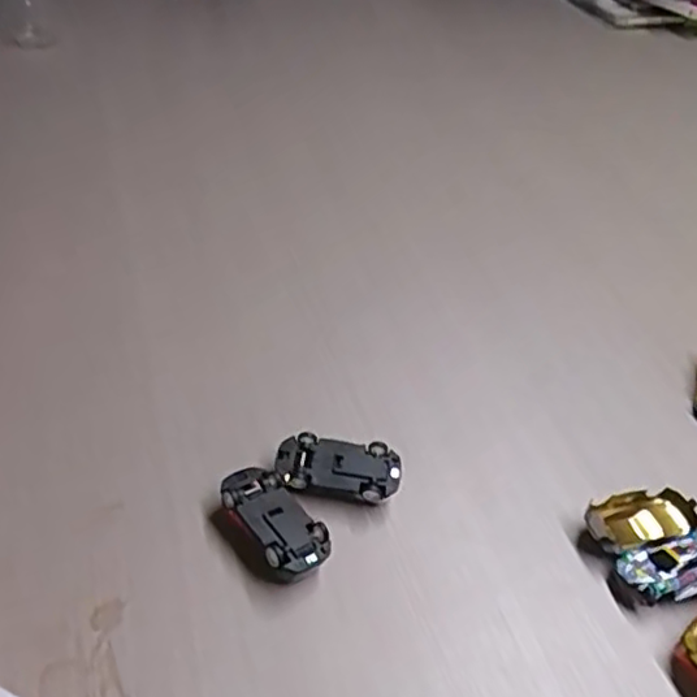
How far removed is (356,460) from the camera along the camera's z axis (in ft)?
1.283

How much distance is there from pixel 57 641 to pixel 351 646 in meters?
0.130

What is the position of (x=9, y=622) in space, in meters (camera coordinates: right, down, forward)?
(-0.152, 0.123, 0.328)

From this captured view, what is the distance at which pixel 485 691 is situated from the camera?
1.068ft

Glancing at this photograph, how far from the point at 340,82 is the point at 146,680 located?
3.128ft

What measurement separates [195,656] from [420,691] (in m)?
0.100

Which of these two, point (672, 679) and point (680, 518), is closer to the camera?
point (672, 679)

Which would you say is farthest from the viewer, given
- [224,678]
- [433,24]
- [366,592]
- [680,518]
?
[433,24]

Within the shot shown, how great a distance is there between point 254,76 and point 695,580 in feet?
2.838

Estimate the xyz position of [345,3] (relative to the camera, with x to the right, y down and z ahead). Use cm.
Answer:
(-0.5, -50.7, 107.5)

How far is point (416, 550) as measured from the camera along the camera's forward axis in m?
0.378

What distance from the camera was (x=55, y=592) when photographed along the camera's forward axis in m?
0.339

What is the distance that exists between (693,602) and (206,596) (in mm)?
237

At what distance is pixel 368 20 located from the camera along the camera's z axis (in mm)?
1092

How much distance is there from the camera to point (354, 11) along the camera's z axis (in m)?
1.085

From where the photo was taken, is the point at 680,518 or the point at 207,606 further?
the point at 680,518

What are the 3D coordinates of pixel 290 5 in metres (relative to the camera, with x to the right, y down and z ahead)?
(-0.083, -0.490, 1.046)

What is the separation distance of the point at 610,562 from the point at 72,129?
24.73 inches

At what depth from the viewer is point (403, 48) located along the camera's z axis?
108.2cm

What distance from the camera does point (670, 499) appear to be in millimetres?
404

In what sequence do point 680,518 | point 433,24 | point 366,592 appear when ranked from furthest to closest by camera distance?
point 433,24, point 680,518, point 366,592

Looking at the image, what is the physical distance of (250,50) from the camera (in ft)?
3.413

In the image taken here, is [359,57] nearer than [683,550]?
No
